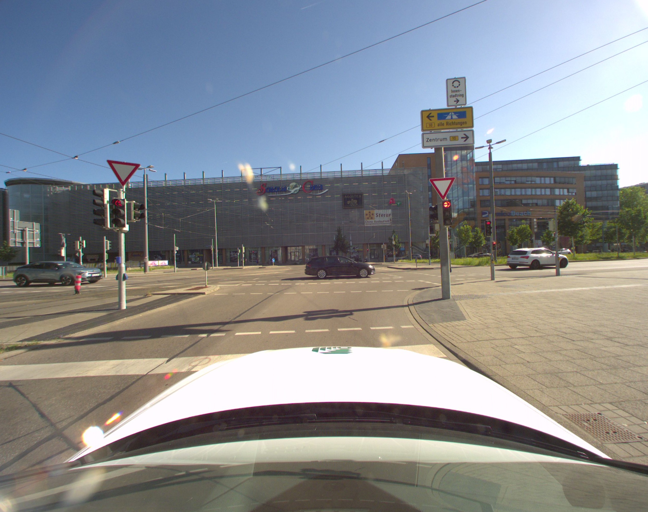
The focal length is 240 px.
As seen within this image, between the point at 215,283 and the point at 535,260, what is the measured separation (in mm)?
22662

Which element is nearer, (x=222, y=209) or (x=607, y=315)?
(x=607, y=315)

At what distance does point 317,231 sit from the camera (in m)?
63.0

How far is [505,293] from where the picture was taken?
8.23 m

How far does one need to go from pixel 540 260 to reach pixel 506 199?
60.0 m

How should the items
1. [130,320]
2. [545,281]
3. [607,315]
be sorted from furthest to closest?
[545,281]
[130,320]
[607,315]

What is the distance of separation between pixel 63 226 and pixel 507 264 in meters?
103

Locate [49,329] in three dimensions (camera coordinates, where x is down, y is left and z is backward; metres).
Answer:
(1.57, 5.88, -5.12)

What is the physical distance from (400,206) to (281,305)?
195ft

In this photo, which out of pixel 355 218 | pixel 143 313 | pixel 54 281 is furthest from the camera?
pixel 355 218

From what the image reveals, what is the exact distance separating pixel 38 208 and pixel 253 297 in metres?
97.3

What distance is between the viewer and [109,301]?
8416mm

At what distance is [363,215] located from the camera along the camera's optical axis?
205 ft

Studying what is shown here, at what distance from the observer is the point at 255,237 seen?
63.7 metres

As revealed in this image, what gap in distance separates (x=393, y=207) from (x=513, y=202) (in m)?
32.0

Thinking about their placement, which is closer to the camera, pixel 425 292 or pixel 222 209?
pixel 425 292

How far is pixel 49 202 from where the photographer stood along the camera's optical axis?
221 feet

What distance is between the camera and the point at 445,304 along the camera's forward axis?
7.07 metres

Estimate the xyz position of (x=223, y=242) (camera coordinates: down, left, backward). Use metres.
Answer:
(-3.10, 27.90, -64.26)

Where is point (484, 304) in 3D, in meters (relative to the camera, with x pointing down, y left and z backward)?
(1.37, -4.33, -6.71)

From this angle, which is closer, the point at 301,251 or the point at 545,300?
the point at 545,300

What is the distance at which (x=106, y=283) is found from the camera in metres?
15.7

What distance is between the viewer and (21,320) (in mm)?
5971
